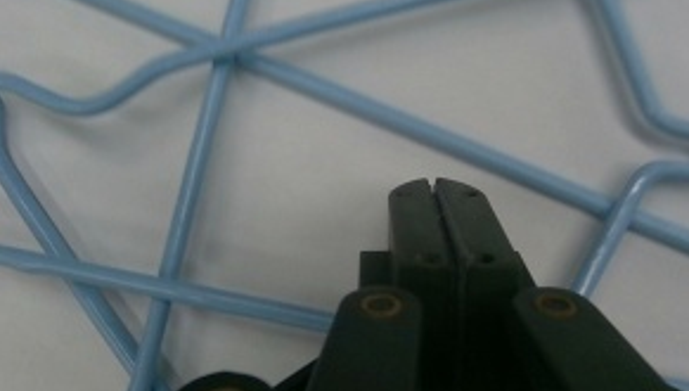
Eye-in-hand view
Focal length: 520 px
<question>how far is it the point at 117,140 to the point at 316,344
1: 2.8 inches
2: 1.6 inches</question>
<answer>1</answer>
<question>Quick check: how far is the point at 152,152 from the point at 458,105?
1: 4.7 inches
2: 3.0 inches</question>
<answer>2</answer>
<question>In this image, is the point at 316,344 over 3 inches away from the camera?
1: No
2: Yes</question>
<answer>2</answer>
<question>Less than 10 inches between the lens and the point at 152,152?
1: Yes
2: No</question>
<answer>1</answer>
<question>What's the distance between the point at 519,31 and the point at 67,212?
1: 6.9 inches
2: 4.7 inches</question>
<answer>2</answer>
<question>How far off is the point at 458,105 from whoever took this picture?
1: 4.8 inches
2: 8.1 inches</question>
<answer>1</answer>
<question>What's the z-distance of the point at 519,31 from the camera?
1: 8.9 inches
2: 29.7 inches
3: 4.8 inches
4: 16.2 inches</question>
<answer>3</answer>
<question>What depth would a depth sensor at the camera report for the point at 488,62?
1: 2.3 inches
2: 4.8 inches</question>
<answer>2</answer>
